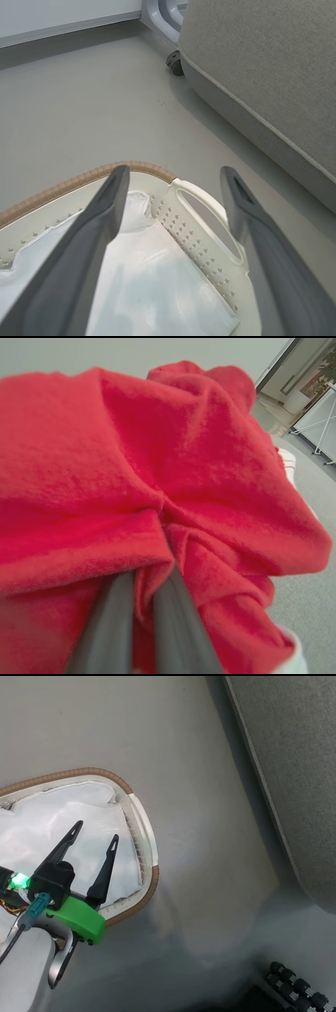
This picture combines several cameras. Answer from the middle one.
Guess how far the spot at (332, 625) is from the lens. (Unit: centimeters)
Estimated at 26.9 centimeters.
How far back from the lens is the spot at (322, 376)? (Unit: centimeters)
Approximately 358.4 centimeters.
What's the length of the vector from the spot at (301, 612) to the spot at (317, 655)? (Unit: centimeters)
About 3.9 centimeters, straight-line.
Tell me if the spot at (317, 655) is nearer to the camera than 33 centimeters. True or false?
True
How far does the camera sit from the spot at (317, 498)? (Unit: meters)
Depth: 0.542 meters.
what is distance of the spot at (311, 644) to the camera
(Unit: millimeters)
The camera is 228 millimeters from the spot at (311, 644).
